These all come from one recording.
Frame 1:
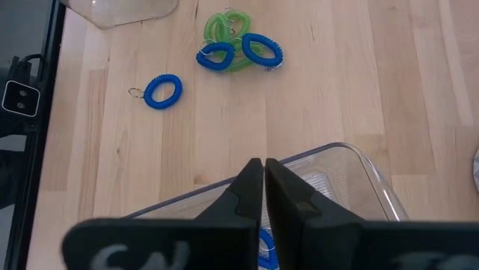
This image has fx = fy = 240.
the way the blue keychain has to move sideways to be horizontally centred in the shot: right.
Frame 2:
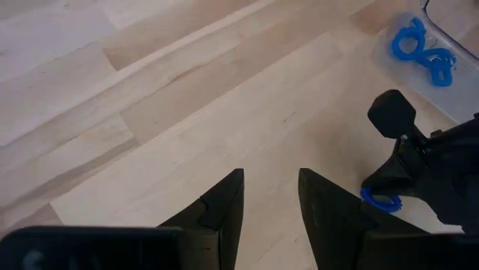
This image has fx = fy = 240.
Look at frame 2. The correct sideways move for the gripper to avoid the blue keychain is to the left.
